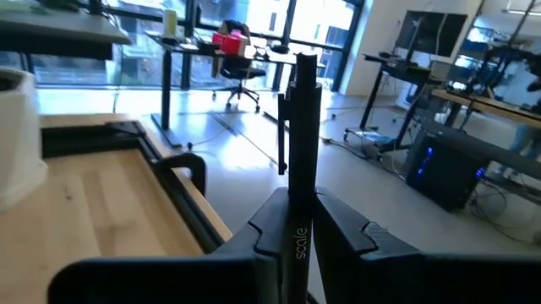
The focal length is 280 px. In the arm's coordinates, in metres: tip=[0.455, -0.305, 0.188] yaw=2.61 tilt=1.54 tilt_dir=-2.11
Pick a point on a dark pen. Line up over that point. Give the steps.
Dark pen: pixel (303, 127)
Going straight down, the gripper lands at: (302, 199)
Offset right in the picture ≈ -0.008 m
Offset up in the picture ≈ -0.006 m (measured parallel to the ground, though from here the point appears above the landing spot)
Picture right, in the arm's axes = (cos(yaw), sin(yaw)) = (cos(2.61), sin(2.61)) = (-0.862, 0.507)
Picture up, in the arm's axes = (-sin(yaw), cos(yaw)) = (-0.507, -0.862)
Move = offset right × picture right + offset up × picture up = -0.008 × (-0.862, 0.507) + (-0.006) × (-0.507, -0.862) = (0.010, 0.001) m
New position = tip + move = (0.455, -0.305) + (0.010, 0.001) = (0.465, -0.304) m
Length of the move = √(0.010² + 0.001²) = 0.010 m
Already lined up (within 0.02 m)? 0.010 < 0.02, so yes
